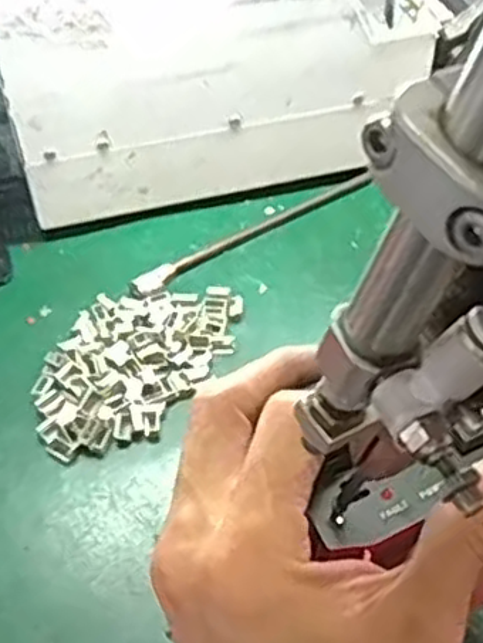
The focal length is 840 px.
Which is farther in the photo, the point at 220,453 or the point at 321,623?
the point at 220,453

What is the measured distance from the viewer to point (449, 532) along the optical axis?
23.6 cm

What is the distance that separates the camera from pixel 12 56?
0.563 m

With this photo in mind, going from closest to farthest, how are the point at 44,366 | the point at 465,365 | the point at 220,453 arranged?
the point at 465,365 < the point at 220,453 < the point at 44,366

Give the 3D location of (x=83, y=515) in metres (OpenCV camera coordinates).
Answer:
(-0.097, 0.119, 0.509)

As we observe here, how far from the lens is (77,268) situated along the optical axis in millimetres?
659

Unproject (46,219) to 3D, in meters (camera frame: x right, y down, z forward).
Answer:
(-0.149, -0.077, 0.657)

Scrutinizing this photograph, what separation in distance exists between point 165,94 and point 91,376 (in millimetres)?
207

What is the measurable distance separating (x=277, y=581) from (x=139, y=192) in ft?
1.622

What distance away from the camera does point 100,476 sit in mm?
526

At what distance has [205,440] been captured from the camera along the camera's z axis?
0.815 feet

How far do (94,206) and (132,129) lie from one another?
70 millimetres

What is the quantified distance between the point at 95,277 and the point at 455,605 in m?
0.468

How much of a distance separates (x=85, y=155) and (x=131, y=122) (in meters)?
0.042

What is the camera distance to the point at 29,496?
518 millimetres

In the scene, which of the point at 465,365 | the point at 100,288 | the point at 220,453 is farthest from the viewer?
the point at 100,288

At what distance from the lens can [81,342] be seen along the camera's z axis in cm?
59.2

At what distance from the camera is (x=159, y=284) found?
624 millimetres

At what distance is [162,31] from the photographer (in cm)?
57.9

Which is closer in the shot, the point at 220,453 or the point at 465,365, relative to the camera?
the point at 465,365

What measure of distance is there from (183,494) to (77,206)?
0.451 m

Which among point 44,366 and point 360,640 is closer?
point 360,640

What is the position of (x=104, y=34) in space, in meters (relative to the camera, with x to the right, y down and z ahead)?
(-0.089, -0.187, 0.572)
